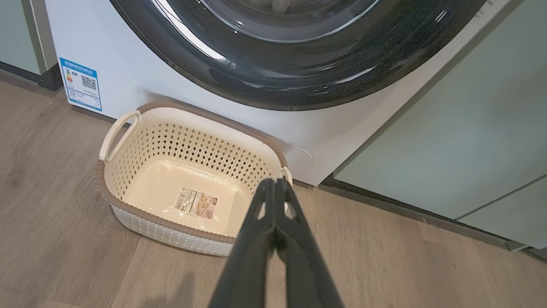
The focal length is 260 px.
Compute the norm of the vector from the spot at pixel [157, 126] to the spot at pixel [325, 218]. (in m)
=> about 0.446 m
For this image, determine the depth of the spot at pixel [363, 129]. (in m)
=> about 0.502 m
Need to know the nearer one: the spot at pixel [156, 5] or the spot at pixel [398, 306].
=> the spot at pixel [156, 5]
As seen in the photo, which lies farther from the camera: the spot at pixel [325, 218] or the spot at pixel [157, 126]?
=> the spot at pixel [325, 218]
